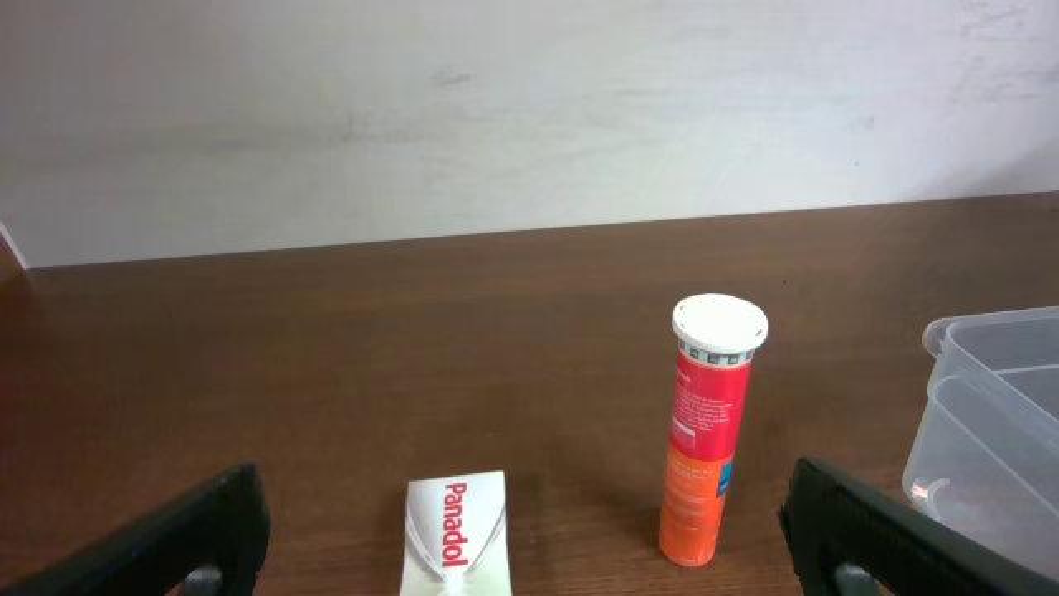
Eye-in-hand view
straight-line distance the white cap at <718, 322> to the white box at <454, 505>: 0.154 meters
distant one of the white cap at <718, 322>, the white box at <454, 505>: The white box
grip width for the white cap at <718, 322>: 0.034 meters
